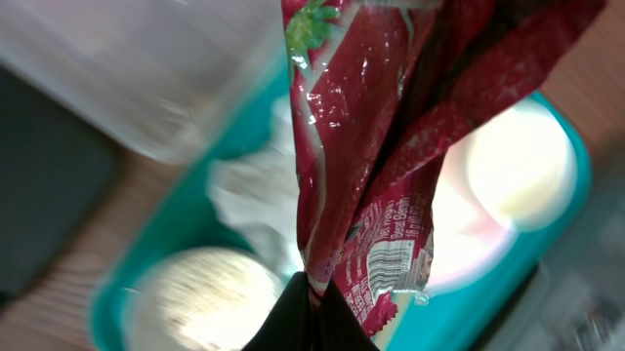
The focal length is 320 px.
Query: So how far away from us is the spot at pixel x=599, y=120 in this picture? Reply in plain English.
Result: About 12.8 in from the camera.
Query: Work out how far the spot at pixel x=141, y=295 is from the camera's viewpoint. Reply in plain English.
Result: Roughly 10.3 in from the viewpoint.
Query: From the camera's point of view, is the spot at pixel x=500, y=162 more than 10 in away? Reply YES or NO.
Result: NO
Query: Which has the larger distance to the camera, the spot at pixel x=582, y=291 or the spot at pixel x=598, y=25? Reply in plain English.
Result: The spot at pixel x=598, y=25, it's more distant.
Query: Give me the range from the camera to the spot at pixel x=30, y=31. Reply in plain English.
Result: The spot at pixel x=30, y=31 sits about 9.2 in away.
